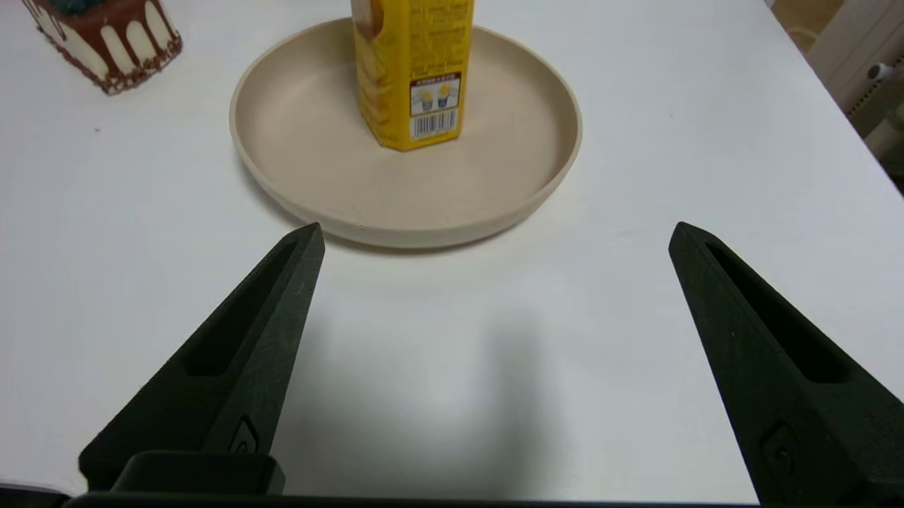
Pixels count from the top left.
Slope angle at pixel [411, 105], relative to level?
88 degrees
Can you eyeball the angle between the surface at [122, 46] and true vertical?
4 degrees
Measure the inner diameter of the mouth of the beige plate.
20.7 centimeters
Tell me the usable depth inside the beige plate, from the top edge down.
3.0 centimeters
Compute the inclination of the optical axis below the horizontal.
52 degrees
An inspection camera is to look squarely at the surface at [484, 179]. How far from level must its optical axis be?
86 degrees
